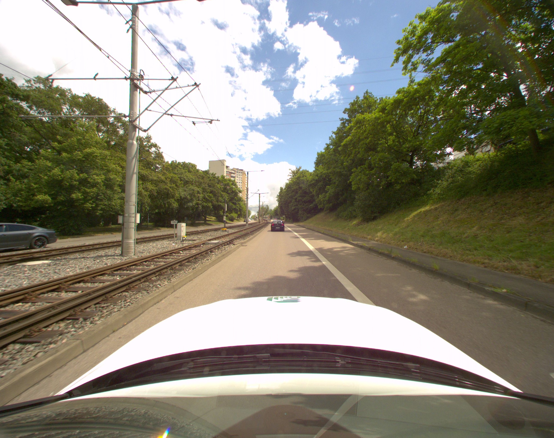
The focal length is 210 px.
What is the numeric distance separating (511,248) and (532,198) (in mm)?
4083

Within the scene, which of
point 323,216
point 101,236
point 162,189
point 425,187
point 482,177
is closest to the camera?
point 482,177

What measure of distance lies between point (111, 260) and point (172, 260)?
225 cm

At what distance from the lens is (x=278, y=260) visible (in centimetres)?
776

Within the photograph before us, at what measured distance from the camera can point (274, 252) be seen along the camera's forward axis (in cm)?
953

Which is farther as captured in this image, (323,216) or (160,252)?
(323,216)

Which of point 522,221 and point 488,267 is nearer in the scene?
point 488,267

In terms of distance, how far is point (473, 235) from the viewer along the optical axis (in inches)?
297

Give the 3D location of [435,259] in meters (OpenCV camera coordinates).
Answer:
(5.03, 1.34, 6.75)

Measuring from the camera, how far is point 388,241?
10989 millimetres

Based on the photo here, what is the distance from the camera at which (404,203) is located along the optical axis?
1660cm

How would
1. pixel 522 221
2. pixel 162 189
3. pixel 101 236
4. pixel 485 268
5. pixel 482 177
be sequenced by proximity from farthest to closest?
pixel 162 189, pixel 101 236, pixel 482 177, pixel 522 221, pixel 485 268

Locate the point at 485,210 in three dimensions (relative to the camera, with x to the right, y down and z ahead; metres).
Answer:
(8.73, -0.32, 8.82)

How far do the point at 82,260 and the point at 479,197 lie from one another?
17.8 m

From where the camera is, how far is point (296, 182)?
66.5 m

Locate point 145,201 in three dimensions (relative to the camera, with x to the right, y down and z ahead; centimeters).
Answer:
(-1506, -179, 2303)

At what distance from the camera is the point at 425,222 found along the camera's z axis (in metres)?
11.0

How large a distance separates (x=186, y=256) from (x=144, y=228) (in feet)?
79.4

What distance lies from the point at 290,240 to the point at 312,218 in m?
39.6

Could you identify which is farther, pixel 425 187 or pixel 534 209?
pixel 425 187

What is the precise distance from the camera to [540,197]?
7651 mm

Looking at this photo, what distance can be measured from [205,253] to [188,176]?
1121 inches

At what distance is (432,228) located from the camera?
32.7 ft
